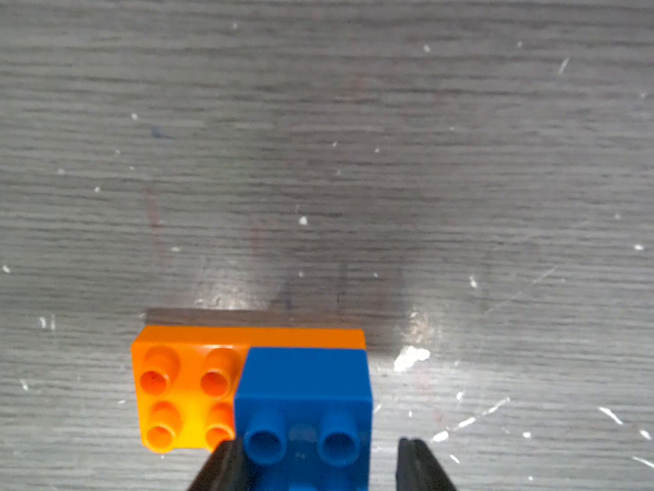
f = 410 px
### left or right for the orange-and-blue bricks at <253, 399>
Left

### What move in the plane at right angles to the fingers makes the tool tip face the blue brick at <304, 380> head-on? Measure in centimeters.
Left by 0.8 cm, then up by 1.7 cm

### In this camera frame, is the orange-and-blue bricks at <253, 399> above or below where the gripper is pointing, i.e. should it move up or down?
Up

